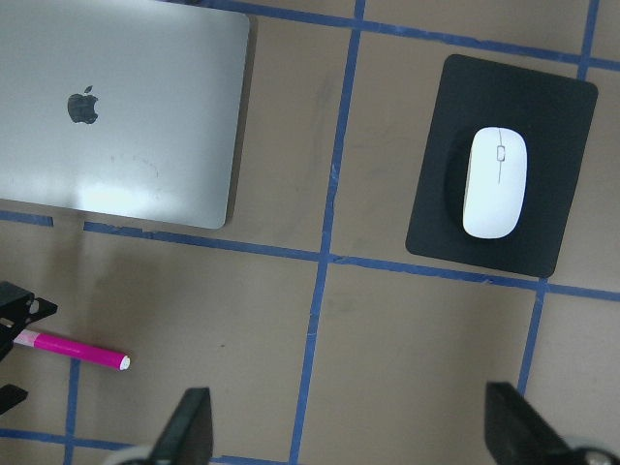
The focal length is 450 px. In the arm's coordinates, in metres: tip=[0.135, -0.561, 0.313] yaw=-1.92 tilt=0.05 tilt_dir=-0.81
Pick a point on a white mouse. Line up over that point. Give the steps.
White mouse: pixel (498, 157)
Spot straight below the gripper: (318, 273)
Error right in the picture ≈ 0.178 m
Error up in the picture ≈ 0.117 m
Picture right, in the arm's axes = (cos(yaw), sin(yaw)) = (cos(-1.92), sin(-1.92)) = (-0.342, -0.940)
Picture up, in the arm's axes = (-sin(yaw), cos(yaw)) = (0.940, -0.342)
Move = error right × picture right + error up × picture up = 0.178 × (-0.342, -0.940) + 0.117 × (0.940, -0.342) = (0.049, -0.207) m
Target = tip + move = (0.135, -0.561) + (0.049, -0.207) = (0.184, -0.768) m
Distance to move = √(0.049² + (-0.207)²) = 0.213 m
Lined up already (within 0.02 m)? 0.213 ≥ 0.02, so no
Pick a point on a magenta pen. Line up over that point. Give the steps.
Magenta pen: pixel (48, 343)
Spot straight below the gripper: (318, 273)
Error right in the picture ≈ -0.282 m
Error up in the picture ≈ -0.068 m
Picture right, in the arm's axes = (cos(yaw), sin(yaw)) = (cos(-1.92), sin(-1.92)) = (-0.342, -0.940)
Picture up, in the arm's axes = (-sin(yaw), cos(yaw)) = (0.940, -0.342)
Move = error right × picture right + error up × picture up = -0.282 × (-0.342, -0.940) + (-0.068) × (0.940, -0.342) = (0.033, 0.288) m
Target = tip + move = (0.135, -0.561) + (0.033, 0.288) = (0.168, -0.273) m
Distance to move = √(0.033² + 0.288²) = 0.290 m
Lined up already (within 0.02 m)? 0.290 ≥ 0.02, so no
